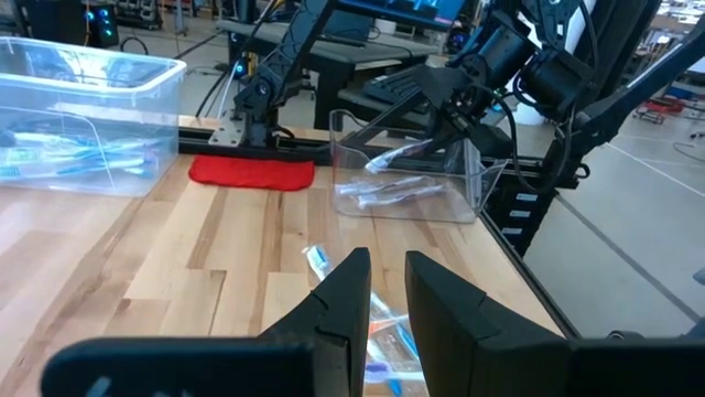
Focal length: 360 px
Say the depth of the surface at column 130, row 46. I need it in meters. Answer: 4.043 metres
What is the distance between the camera and the surface at column 90, row 314, in meters? Answer: 0.313 metres
How much is the distance from the surface at column 571, row 89 to the surface at column 163, row 20, in meters? Answer: 5.777 metres
In this image, is the surface at column 302, row 27 over 1 metre away from the camera? Answer: No
Along the viewing direction, how far away is the surface at column 163, row 20, in meters? Answer: 4.851 metres
How far does the camera sit from the surface at column 377, row 51, in meters? Answer: 0.980 metres
Tell me the distance between the surface at column 90, row 314 and the surface at column 302, row 27. I need it in meters. Answer: 0.439 metres
